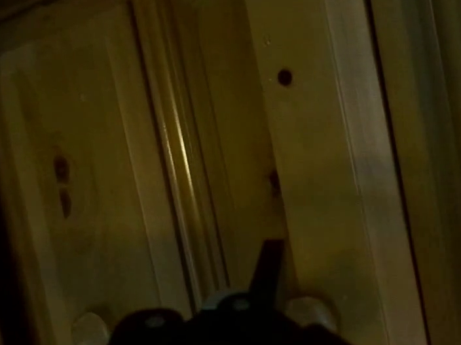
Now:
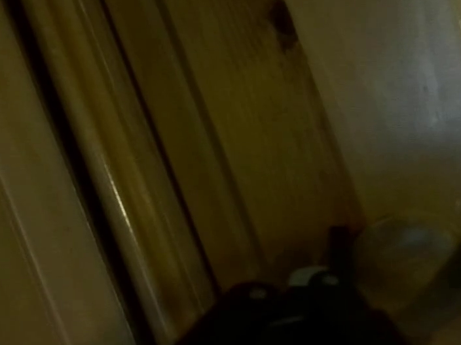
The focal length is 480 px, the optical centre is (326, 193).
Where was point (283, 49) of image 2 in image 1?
[274, 196]
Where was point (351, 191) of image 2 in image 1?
[296, 276]
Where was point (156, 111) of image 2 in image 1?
[214, 209]
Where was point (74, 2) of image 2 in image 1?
[184, 149]
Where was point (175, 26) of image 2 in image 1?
[227, 170]
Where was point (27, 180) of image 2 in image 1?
[155, 229]
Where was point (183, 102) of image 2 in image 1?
[226, 209]
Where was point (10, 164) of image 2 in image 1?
[149, 220]
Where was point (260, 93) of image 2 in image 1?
[261, 214]
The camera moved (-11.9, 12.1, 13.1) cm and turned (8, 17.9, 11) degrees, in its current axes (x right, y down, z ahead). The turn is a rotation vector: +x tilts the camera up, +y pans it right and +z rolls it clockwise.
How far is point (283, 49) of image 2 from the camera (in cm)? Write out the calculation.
Match in image 1: (274, 196)
Lens distortion: small
With the camera's turn undone = (274, 196) rotated by (-8, -17.9, -11) degrees = (119, 293)
Disparity in y = 293 - 49 = 244 px
Pixels from centre = 293 - 193 = 100 px
Depth = (focal length · move down - pixels from centre · move ahead) / disparity = (480 · 12.1 - 100 · 13.1) / 244 = (5808 - 1310) / 244 = 4498 / 244 = 18.4 cm
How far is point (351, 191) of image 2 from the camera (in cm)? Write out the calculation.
Match in image 1: (296, 276)
Lens distortion: small
With the camera's turn undone = (296, 276) rotated by (-8, -17.9, -11) degrees = (160, 376)
Disparity in x = 160 - 351 = -191 px
Pixels from centre = 160 - 326 = -166 px
Depth = (focal length · move right - pixels from centre · move ahead) / disparity = (480 · (-11.9) - (-166) · 13.1) / (-191) = (-5712 - (-2174.6)) / (-191) = -3537.4 / (-191) = 18.5 cm
